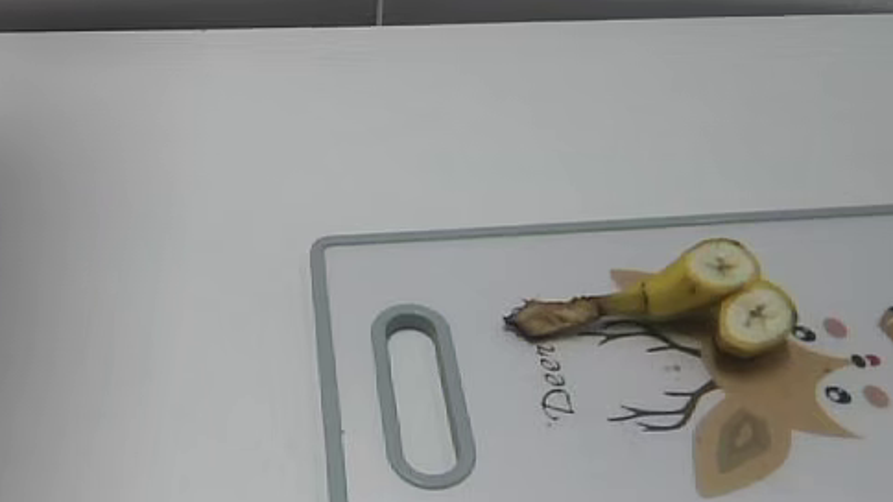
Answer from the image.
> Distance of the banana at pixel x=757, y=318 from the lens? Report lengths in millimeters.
424 millimeters.
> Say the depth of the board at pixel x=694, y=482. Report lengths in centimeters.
39.7 centimeters.
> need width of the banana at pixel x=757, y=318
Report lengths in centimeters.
3.8 centimeters.
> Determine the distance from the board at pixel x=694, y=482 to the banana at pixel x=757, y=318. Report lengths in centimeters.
8.8 centimeters.
